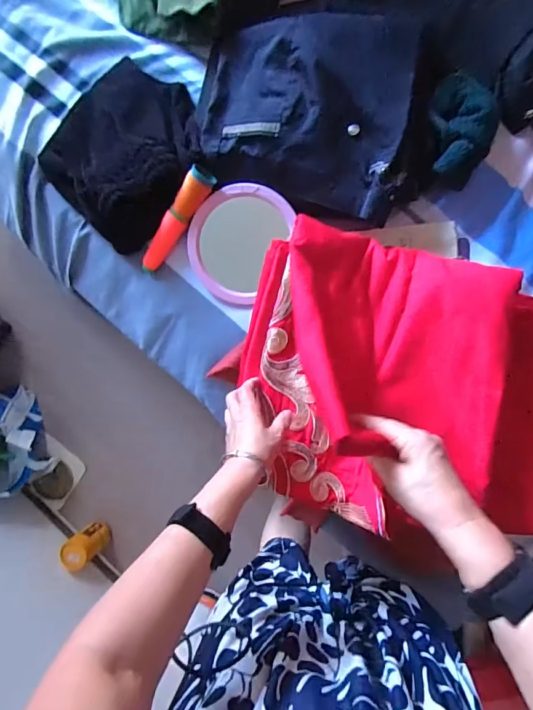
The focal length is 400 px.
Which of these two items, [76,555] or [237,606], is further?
[76,555]

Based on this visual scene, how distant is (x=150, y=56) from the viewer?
668 mm

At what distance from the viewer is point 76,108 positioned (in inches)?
26.57

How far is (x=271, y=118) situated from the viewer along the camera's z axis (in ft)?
1.89

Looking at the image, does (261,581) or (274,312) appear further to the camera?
(261,581)

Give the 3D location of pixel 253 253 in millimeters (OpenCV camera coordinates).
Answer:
(-24, -192, 760)

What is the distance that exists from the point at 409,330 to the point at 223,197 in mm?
338

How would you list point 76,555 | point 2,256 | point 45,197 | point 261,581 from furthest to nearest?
point 2,256 → point 76,555 → point 45,197 → point 261,581

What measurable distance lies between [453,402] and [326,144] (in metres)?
0.39

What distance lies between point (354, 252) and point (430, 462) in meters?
0.29

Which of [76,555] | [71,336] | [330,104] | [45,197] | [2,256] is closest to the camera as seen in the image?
[330,104]

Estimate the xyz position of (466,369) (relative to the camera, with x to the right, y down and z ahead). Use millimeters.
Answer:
(252, 18, 508)

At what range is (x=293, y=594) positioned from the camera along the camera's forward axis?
0.61m

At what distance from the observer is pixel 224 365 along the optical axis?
659 mm

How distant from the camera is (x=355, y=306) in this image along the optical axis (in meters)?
0.54

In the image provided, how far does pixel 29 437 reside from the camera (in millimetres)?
1149

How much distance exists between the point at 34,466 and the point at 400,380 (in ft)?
3.59

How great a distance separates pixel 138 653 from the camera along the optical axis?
1.031 feet

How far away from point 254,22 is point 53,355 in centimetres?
117.1

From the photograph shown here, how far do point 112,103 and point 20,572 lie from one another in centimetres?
130.4

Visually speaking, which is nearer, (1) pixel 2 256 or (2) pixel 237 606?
(2) pixel 237 606

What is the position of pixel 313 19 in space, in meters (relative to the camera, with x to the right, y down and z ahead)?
(0.063, -0.447, 0.539)

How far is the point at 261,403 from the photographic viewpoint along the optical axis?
0.58 m
